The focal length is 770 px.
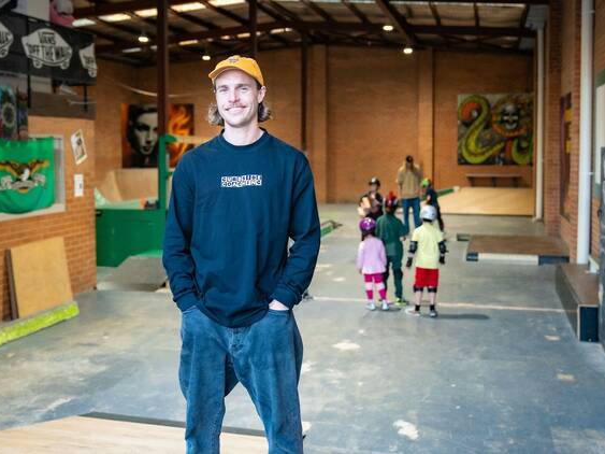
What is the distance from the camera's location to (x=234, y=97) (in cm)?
325

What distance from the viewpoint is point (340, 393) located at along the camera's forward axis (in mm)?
6569

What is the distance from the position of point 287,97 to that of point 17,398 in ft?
72.8

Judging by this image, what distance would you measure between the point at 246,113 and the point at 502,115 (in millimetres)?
24091

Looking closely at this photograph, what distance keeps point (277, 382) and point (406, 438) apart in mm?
2605

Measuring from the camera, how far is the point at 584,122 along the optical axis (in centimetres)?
1163

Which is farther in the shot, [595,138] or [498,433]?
[595,138]

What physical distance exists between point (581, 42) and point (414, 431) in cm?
832

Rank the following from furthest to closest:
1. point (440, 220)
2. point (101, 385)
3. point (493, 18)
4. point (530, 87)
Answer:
point (530, 87), point (493, 18), point (440, 220), point (101, 385)

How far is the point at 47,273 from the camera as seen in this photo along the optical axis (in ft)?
33.4

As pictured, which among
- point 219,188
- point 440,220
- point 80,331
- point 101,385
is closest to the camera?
point 219,188

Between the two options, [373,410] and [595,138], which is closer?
[373,410]

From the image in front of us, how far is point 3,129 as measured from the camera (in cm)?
932

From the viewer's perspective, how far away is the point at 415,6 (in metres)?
19.9

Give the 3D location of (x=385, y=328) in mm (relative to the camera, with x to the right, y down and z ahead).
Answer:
(952, 1170, 8952)

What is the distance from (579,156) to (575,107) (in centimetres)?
109

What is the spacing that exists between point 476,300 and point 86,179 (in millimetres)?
5903

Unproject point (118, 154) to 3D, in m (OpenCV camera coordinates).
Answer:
(-6.74, -2.66, 28.16)

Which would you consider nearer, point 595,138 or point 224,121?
point 224,121

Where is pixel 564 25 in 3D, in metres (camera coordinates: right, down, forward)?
(5.35, -4.11, 15.98)

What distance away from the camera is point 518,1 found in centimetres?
1708

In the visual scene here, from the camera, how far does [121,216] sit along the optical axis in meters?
13.7

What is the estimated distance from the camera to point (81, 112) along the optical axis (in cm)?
1124
